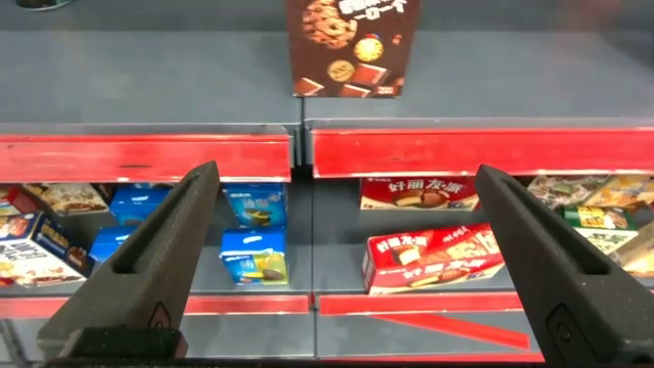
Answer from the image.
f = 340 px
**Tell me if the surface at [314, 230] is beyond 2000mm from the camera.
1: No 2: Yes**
1

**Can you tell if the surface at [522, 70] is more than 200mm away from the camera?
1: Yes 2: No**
1

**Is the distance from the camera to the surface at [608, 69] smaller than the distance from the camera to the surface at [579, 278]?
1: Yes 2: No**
2

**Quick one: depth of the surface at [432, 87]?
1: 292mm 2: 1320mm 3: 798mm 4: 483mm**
1

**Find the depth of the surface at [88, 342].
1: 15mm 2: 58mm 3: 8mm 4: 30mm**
2

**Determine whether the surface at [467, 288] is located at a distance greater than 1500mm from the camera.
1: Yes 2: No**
2

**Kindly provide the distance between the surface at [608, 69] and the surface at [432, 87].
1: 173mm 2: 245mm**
1

